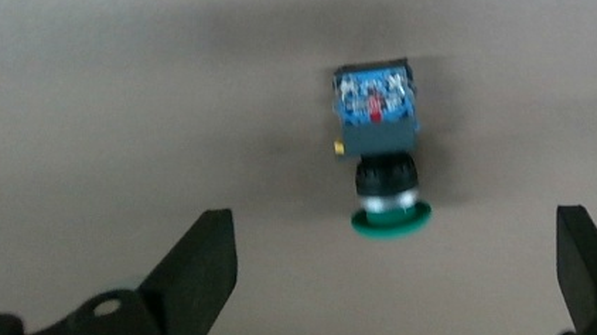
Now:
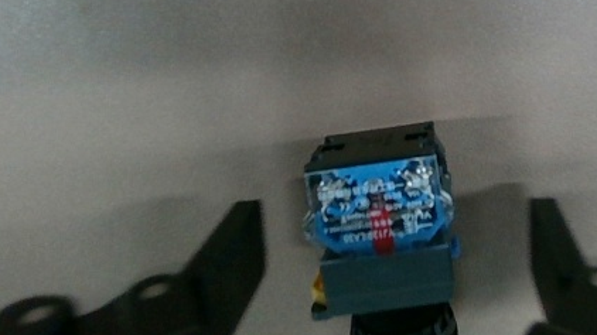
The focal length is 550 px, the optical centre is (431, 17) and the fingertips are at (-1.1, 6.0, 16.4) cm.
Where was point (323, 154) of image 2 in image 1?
[343, 69]
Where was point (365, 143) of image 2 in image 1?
[367, 65]
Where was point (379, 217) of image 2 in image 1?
[373, 101]
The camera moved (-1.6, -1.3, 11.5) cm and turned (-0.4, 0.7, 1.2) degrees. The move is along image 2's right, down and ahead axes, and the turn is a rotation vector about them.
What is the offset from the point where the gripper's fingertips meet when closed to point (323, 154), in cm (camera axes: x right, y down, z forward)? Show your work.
Match in image 1: (343, 69)
Lens distortion: small
Corrected for the turn = (343, 69) rotated by (0.4, -0.7, -1.2) degrees = (337, 67)
Shift in y = 67 - 154 = -87 px
Pixels from centre = 67 - 17 = 50 px
Depth = (focal length * move down - pixels from centre * move ahead) / shift = (550 * (-1.3) - 50 * 11.5) / (-87) = (-715 - 575) / (-87) = -1290 / (-87) = 14.8 cm
Right of the camera = (x - centre x) * depth / focal length = (323 - 431) * 14.8 / 550 = -2.9 cm
Down from the camera = (y - centre y) * depth / focal length = (154 - 17) * 14.8 / 550 = 3.7 cm
From the fingertips = (right, down, depth) - fingertips = (-2.9, 3.7, 14.8) - (-1.1, 6.0, 16.4) = (-1.8, -2.3, -1.6) cm
Between the fingers? no
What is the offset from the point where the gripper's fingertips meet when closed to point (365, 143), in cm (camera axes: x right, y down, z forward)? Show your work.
Match in image 1: (367, 65)
Lens distortion: small
Corrected for the turn = (367, 65) rotated by (0.4, -0.7, -1.2) degrees = (361, 63)
Shift in y = 63 - 143 = -80 px
Pixels from centre = 63 - 17 = 46 px
Depth = (focal length * move down - pixels from centre * move ahead) / shift = (550 * (-1.3) - 46 * 11.5) / (-80) = (-715 - 529) / (-80) = -1244 / (-80) = 15.6 cm
Right of the camera = (x - centre x) * depth / focal length = (365 - 431) * 15.6 / 550 = -1.9 cm
Down from the camera = (y - centre y) * depth / focal length = (143 - 17) * 15.6 / 550 = 3.6 cm
From the fingertips = (right, down, depth) - fingertips = (-1.9, 3.6, 15.6) - (-1.1, 6.0, 16.4) = (-0.8, -2.4, -0.8) cm
Between the fingers? no
